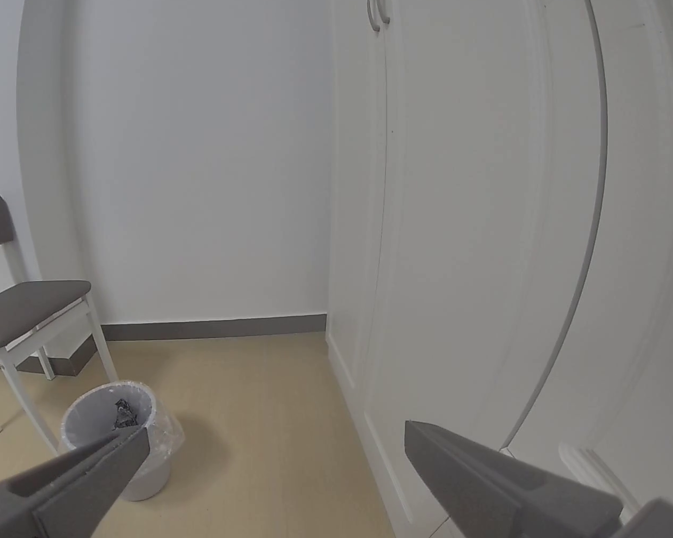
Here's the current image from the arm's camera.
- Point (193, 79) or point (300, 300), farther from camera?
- point (300, 300)
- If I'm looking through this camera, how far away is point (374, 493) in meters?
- ~0.58 metres
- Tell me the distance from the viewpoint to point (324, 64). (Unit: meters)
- ~0.96 metres
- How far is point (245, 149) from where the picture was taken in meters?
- ~0.98 metres
